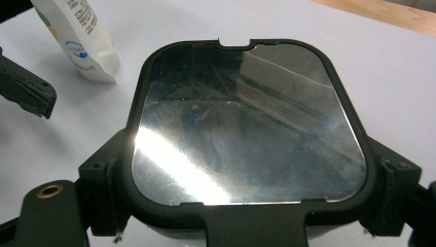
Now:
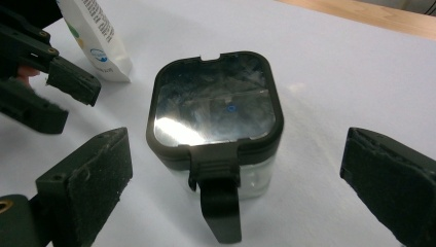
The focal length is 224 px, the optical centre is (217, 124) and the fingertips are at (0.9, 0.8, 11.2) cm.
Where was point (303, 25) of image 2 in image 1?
[324, 24]
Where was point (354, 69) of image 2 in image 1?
[386, 80]
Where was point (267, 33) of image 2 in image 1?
[282, 31]
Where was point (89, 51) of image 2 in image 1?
[65, 45]
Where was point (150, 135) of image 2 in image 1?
[124, 176]
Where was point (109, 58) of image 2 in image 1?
[89, 53]
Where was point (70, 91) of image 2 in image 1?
[17, 99]
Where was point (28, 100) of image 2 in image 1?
out of view
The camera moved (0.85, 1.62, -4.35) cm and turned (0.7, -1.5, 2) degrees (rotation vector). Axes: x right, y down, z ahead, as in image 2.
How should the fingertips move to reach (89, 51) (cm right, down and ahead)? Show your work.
Same point in image 1: (65, 45)
Lens distortion: small
Without the rotation = (65, 45) rotated by (-0.7, 1.5, -2) degrees = (71, 55)
Shift in x = 71 − 89 = -18 px
Pixels from centre = 71 − 217 = -146 px
Depth = (focal length × move right − pixels from centre × move ahead) ÷ shift = (224 × 0.85 − (-146) × (-4.35)) ÷ (-18) = (190.4 − 635.1) ÷ (-18) = -444.7 ÷ (-18) = 24.7 cm
Right of the camera = (x − centre x) × depth ÷ focal length = (89 − 217) × 24.7 ÷ 224 = -14.1 cm
Down from the camera = (y − centre y) × depth ÷ focal length = (51 − 124) × 24.7 ÷ 224 = -8.0 cm
Offset = (right, down, depth) − fingertips = (-14.1, -8.0, 24.7) − (0.9, 0.8, 11.2) = (-15.0, -8.8, 13.5) cm
If I closed now, would that point be between the fingertips? no
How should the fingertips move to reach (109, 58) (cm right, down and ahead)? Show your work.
Same point in image 1: (89, 53)
Lens distortion: small
Without the rotation = (89, 53) rotated by (-0.7, 1.5, -2) degrees = (95, 61)
Shift in x = 95 − 109 = -14 px
Pixels from centre = 95 − 217 = -122 px
Depth = (focal length × move right − pixels from centre × move ahead) ÷ shift = (224 × 0.85 − (-122) × (-4.35)) ÷ (-14) = (190.4 − 530.7) ÷ (-14) = -340.3 ÷ (-14) = 24.3 cm
Right of the camera = (x − centre x) × depth ÷ focal length = (109 − 217) × 24.3 ÷ 224 = -11.7 cm
Down from the camera = (y − centre y) × depth ÷ focal length = (58 − 124) × 24.3 ÷ 224 = -7.2 cm
Offset = (right, down, depth) − fingertips = (-11.7, -7.2, 24.3) − (0.9, 0.8, 11.2) = (-12.6, -8.0, 13.1) cm
If I closed now, would that point be between the fingertips? no
